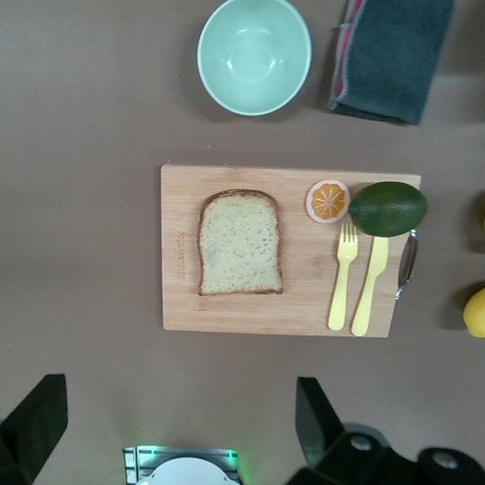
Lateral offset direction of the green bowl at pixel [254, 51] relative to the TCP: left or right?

Going by the photo, right.

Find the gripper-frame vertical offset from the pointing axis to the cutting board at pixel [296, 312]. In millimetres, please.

You'd move 84 millimetres down.

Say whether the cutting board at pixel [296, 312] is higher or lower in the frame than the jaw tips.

The cutting board at pixel [296, 312] is higher in the frame.

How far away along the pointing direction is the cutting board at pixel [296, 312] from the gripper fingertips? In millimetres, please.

Roughly 387 millimetres.

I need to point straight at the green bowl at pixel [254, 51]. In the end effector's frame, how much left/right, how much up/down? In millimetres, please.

Go 64 millimetres right and 249 millimetres up.

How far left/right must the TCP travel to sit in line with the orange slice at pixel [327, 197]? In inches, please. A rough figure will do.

Approximately 6 inches right.

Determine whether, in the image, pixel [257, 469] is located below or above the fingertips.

Pixel [257, 469] appears below the fingertips in the image.

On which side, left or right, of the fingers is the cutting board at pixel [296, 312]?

Right.

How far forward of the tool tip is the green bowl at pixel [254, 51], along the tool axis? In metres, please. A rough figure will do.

Around 0.32 metres forward.

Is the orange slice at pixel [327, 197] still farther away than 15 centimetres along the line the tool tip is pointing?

Yes

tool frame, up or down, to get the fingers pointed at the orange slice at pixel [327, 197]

Move up.

